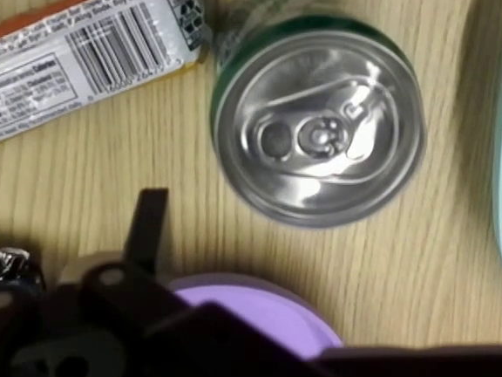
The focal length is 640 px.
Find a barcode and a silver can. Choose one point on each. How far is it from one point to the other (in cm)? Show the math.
Barcode: pixel (118, 48), depth ≈ 23.0 cm
Silver can: pixel (315, 109), depth ≈ 15.8 cm
Offset across the image ≈ 6.6 cm
Depth offset = 23.0 - 15.8 = 7.2 cm
Straight-line distance = sqrt(offset across the image^2 + depth offset^2) = sqrt(6.6^2 + 7.2^2) = 9.8 cm
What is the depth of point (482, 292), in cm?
30.1
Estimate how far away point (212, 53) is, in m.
0.258
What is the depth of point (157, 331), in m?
0.094
